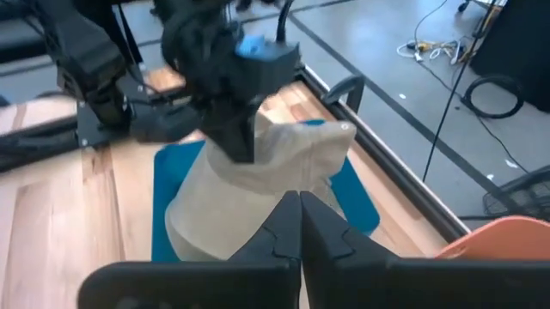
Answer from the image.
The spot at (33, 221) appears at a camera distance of 15.4 in.
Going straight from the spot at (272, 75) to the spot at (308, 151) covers 3.5 in.
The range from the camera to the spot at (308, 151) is 11.0 in.
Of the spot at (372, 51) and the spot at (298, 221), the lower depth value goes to the spot at (298, 221).
